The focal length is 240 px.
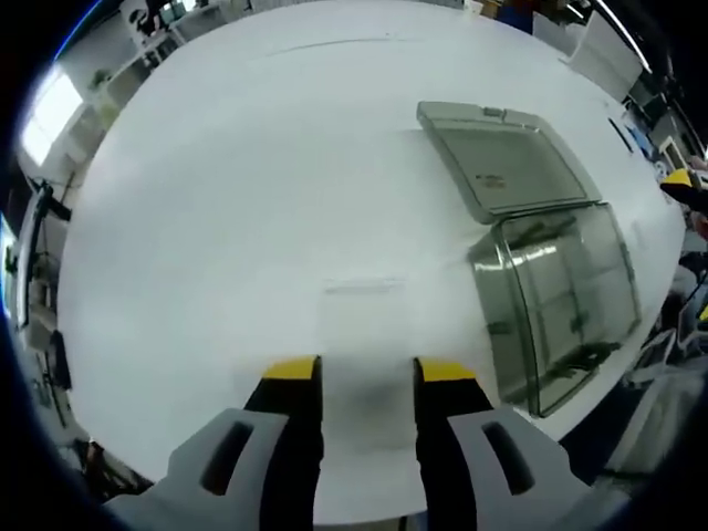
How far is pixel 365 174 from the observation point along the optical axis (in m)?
0.171

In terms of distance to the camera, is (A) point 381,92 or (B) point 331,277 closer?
(B) point 331,277

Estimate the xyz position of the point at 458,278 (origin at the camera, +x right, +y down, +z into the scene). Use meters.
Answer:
(0.063, 0.014, 0.148)

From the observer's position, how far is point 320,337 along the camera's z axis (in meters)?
0.135

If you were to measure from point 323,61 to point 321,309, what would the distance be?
12.40 inches

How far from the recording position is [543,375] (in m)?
0.124

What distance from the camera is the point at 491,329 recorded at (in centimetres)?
13.0

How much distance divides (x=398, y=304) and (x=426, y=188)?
89 mm

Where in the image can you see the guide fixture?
(564, 311)

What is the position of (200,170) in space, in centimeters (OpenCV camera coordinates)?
(-15.7, -8.3, 17.5)

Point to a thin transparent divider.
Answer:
[362, 333]

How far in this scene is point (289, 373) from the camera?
3.39 inches

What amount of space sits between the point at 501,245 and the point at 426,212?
66 mm

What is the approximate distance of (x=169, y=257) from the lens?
0.486 feet

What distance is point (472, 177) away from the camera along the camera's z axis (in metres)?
0.143

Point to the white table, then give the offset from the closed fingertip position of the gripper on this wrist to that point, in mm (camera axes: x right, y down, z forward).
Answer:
[243, 199], offset (-92, -96, 39)

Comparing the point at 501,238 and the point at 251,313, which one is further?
the point at 251,313

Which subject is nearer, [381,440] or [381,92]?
[381,440]

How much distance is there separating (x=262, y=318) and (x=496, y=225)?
0.149 metres

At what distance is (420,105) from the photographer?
15.9 centimetres
